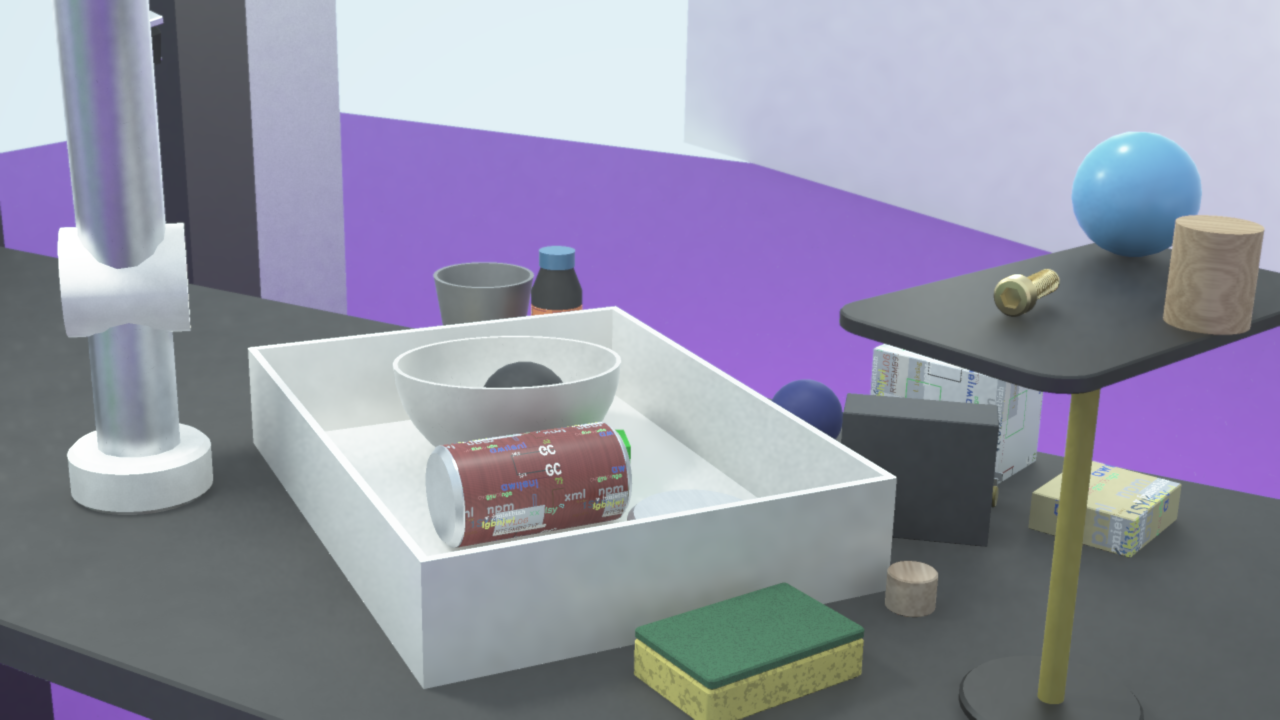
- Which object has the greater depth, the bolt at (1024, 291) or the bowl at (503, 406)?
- That's the bowl.
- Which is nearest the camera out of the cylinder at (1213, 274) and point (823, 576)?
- The cylinder at (1213, 274) is nearer the lens.
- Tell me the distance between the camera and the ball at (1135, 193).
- 0.817 m.
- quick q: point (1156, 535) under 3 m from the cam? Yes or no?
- yes
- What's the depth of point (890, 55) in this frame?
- 5.321 m or so.
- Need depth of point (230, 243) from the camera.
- About 2.536 m from the camera.
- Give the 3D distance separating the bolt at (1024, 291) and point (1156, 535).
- Around 0.403 m, point to point.
